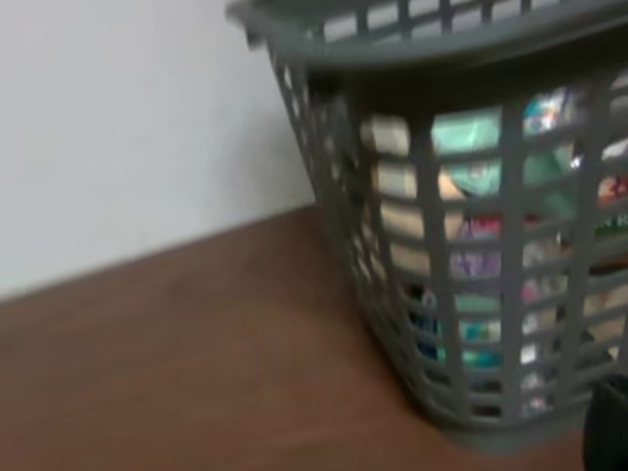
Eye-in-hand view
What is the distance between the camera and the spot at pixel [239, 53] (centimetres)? 60.7 centimetres
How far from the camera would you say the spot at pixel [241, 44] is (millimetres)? 603 millimetres
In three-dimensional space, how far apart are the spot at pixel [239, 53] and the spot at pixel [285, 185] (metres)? 0.173 metres
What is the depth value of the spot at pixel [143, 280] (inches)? 24.7 inches
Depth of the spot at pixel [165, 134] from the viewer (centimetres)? 62.1 centimetres
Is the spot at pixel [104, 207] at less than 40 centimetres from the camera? No
